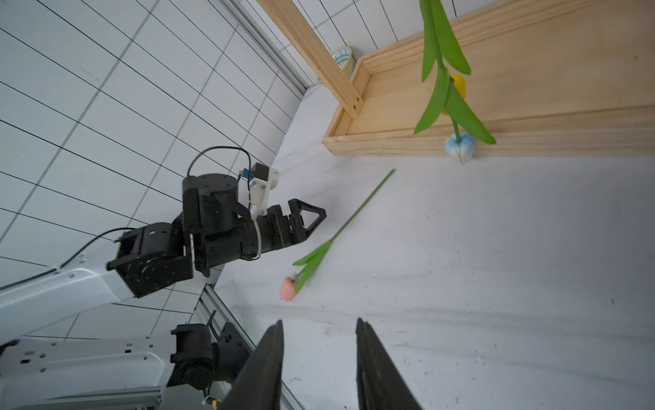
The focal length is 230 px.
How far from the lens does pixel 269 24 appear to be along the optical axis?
687 millimetres

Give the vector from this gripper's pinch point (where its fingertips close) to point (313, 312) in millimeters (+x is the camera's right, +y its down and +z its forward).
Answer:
(-10, 134, 327)

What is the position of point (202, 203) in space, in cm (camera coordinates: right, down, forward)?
(-14.6, -0.2, 28.9)

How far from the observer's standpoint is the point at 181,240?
29.6cm

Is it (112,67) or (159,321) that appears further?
(159,321)

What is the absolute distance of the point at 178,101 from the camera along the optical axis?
0.626 m

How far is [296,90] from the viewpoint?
870 mm

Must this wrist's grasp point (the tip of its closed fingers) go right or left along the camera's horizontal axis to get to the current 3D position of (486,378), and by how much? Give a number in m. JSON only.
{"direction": "right", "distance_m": 0.179}

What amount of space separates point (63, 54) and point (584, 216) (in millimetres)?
897

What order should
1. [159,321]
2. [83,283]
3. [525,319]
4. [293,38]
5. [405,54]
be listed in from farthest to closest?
[159,321] > [405,54] > [293,38] > [83,283] > [525,319]

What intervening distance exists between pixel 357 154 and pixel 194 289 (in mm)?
619

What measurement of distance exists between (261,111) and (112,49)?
1.261 ft

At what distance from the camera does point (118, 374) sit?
34.3 centimetres

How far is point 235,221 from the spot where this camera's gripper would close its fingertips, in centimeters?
25.5

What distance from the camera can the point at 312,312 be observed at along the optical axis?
423mm

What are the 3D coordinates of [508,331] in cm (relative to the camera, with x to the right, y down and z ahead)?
(20.7, 12.7, 24.7)

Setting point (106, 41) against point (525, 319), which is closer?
point (525, 319)

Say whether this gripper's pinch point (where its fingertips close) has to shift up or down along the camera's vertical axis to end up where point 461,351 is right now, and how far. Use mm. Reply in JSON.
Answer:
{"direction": "down", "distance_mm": 108}

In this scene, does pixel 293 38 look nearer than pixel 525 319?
No

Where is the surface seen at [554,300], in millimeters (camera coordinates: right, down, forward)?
(243, 92, 235)

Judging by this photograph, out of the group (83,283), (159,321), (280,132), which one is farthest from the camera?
(280,132)

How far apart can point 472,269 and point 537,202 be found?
0.106m

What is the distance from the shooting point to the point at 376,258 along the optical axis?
1.260 feet

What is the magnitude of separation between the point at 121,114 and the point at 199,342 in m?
0.523

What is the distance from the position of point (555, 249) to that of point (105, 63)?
0.861 m

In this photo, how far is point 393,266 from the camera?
35.9 cm

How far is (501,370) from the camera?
0.783 ft
